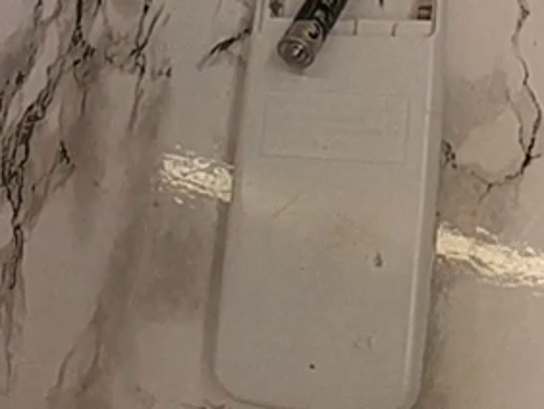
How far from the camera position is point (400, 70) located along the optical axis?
16.2cm

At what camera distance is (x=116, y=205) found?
7.83 inches

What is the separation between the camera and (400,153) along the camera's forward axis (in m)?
0.16

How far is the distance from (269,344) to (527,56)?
4.19 inches

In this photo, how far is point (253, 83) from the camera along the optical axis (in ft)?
0.57

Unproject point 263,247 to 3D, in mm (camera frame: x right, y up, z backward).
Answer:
(-2, -11, -166)

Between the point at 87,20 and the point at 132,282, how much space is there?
3.57 inches

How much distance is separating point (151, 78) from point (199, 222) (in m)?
0.05

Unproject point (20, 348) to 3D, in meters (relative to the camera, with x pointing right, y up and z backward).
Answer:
(-0.084, -0.048, -0.202)

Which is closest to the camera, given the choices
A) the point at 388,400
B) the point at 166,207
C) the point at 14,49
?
the point at 388,400

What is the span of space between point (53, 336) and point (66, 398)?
20 mm

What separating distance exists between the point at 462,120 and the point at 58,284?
5.25 inches

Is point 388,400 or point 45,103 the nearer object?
point 388,400

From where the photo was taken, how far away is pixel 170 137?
0.647 ft

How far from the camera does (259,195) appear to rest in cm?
16.8

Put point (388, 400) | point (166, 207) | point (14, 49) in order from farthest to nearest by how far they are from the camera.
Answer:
point (14, 49) > point (166, 207) > point (388, 400)

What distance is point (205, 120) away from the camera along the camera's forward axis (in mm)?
195

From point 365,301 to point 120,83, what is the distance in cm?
10.7

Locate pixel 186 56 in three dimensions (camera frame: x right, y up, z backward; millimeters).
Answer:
(-27, 46, -200)

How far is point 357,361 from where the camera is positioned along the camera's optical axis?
6.11 inches

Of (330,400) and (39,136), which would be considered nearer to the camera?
(330,400)

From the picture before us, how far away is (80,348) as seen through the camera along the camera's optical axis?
196mm

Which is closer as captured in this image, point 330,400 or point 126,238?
point 330,400
